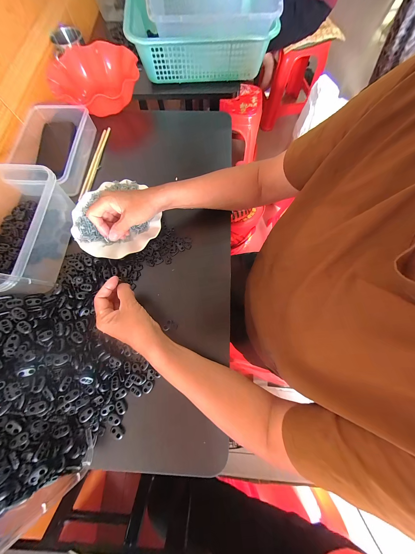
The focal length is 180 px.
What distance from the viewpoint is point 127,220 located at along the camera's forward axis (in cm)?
30.8

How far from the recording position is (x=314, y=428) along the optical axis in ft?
0.62

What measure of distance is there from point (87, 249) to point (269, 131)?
183.1 cm

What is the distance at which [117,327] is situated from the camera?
0.27m

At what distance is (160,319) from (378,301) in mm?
340

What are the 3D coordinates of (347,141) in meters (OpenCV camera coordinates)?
(0.157, -0.151, 0.204)

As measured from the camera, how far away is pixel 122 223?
309mm

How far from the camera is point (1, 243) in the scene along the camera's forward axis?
382mm

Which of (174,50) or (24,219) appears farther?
(174,50)

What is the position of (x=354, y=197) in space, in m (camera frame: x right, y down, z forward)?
(0.163, -0.089, 0.203)

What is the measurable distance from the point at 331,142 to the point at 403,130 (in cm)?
6.7

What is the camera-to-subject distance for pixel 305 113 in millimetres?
693

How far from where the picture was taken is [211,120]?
534mm

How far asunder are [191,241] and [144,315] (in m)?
0.19

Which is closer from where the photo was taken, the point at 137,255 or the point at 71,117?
the point at 137,255

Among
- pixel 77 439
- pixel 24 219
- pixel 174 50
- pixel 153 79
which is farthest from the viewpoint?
pixel 153 79

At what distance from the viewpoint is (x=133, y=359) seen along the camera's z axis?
0.32m

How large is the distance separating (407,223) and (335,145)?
0.13m

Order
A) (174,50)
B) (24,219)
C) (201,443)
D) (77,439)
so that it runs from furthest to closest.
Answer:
(174,50), (24,219), (201,443), (77,439)

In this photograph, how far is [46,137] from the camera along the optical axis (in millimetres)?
490

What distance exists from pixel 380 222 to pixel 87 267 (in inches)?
17.57

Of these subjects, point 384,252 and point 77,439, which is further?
point 77,439

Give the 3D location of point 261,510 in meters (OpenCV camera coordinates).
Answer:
(0.139, 0.601, 0.470)
